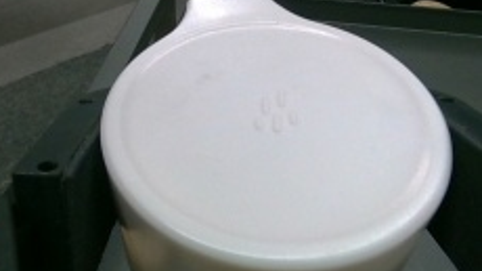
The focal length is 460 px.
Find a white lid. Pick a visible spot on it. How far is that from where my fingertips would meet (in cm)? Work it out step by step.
Where the fingertips would meet: at (252, 121), depth ≈ 11.4 cm
White lid: at (277, 148), depth ≈ 7.5 cm
Forward = object depth − fingertip depth = 7.5 − 11.4 = -3.9 cm
Right of the fingertips ≈ 0.1 cm
Down from the fingertips ≈ 0.2 cm
Total distance = √(forward² + right² + down²) = √((-3.9)² + 0.1² + 0.2²) = 3.9 cm
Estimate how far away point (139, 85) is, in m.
0.085
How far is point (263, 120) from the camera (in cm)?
7.9
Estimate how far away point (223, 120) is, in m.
0.079
